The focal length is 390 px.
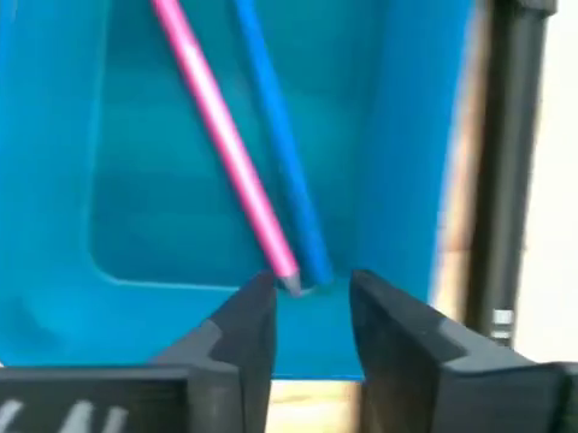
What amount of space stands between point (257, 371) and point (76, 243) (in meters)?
0.118

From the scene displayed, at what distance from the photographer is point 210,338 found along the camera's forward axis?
65 millimetres

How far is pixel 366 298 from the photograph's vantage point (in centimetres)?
8.9

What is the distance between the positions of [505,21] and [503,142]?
59 mm

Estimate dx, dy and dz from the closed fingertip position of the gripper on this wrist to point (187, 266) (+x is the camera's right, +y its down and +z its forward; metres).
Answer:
(-0.053, 0.003, 0.061)

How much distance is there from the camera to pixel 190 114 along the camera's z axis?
166 millimetres

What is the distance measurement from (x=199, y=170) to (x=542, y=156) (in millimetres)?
177

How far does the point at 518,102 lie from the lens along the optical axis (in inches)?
7.51

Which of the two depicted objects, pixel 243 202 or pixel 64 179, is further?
pixel 243 202

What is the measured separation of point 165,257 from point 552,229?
20.2 centimetres

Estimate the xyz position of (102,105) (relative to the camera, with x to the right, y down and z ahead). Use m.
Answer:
(-0.076, -0.045, 0.157)

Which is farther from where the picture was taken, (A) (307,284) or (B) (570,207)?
(B) (570,207)

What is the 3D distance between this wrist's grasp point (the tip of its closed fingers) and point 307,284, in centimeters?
7.5

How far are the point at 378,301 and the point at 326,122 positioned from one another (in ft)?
0.375

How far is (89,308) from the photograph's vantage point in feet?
0.483

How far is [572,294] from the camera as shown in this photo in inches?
8.73

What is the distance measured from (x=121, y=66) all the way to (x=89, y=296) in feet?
0.308

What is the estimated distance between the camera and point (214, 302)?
0.171 meters

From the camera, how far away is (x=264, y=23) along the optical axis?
6.69 inches

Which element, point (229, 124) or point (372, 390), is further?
point (229, 124)

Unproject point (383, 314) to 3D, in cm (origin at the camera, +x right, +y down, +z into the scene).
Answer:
(1.9, 2.0, 8.0)

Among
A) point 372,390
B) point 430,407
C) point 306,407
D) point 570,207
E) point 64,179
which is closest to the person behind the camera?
point 430,407

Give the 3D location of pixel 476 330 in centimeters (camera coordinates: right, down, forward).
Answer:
(9.5, 5.8, 20.0)

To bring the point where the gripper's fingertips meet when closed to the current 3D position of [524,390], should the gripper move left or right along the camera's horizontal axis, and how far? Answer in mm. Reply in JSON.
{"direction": "right", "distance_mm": 17}

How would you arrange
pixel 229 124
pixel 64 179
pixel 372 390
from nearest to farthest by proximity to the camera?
pixel 372 390 → pixel 64 179 → pixel 229 124

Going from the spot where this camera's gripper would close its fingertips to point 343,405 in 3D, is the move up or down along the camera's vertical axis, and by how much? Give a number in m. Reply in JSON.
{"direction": "down", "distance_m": 0.075}

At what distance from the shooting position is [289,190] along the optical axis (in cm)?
17.8
